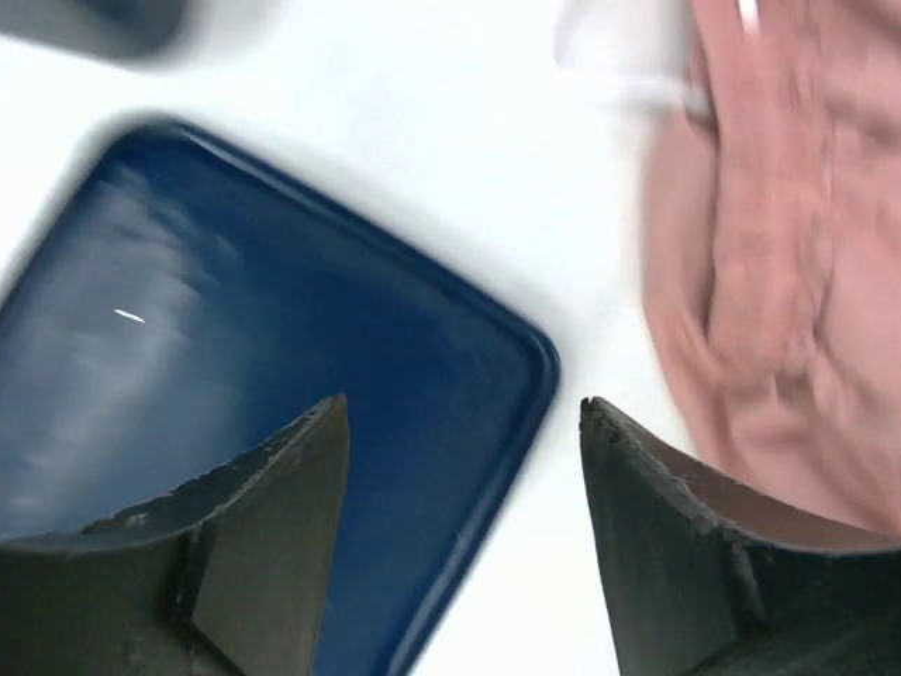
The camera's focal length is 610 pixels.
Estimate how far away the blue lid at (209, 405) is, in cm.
22.1
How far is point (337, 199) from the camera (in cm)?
22.6
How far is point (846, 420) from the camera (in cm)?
22.3
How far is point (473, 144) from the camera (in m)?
0.236
